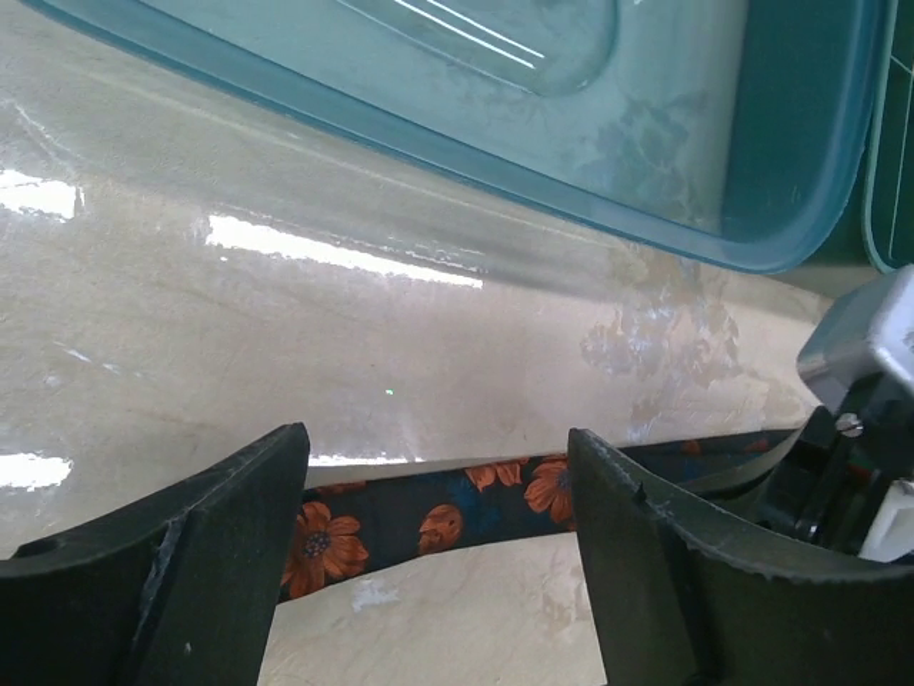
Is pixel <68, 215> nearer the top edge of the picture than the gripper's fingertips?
Yep.
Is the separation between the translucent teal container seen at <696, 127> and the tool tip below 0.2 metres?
Nope.
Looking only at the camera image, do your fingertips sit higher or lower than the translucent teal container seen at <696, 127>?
Lower.
